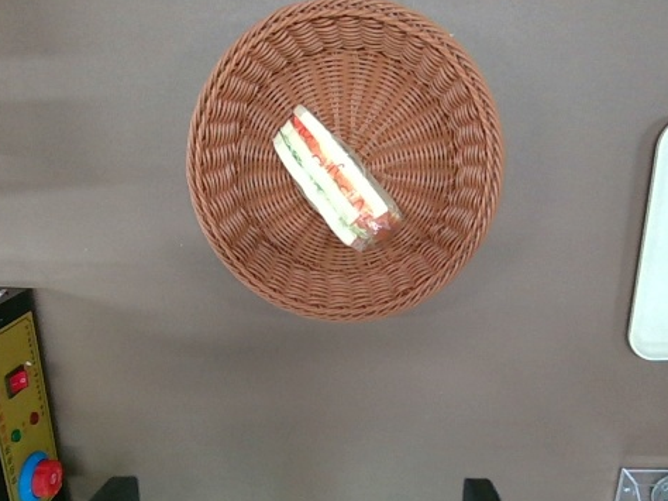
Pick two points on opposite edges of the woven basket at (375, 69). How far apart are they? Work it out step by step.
Real span: about 28.8 cm
Edge pixels: (188, 158), (502, 158)
Span in the image = 502 - 188 = 314 px
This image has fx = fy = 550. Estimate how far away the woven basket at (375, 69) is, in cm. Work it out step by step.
Distance from the camera = focal length * real span / span in the image = 550 * 28.8 / 314 = 50.4 cm
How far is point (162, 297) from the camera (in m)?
0.61
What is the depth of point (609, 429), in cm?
65.7
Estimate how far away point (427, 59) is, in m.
0.49
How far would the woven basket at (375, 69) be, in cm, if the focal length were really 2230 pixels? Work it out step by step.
Distance from the camera = focal length * real span / span in the image = 2230 * 28.8 / 314 = 204.5 cm
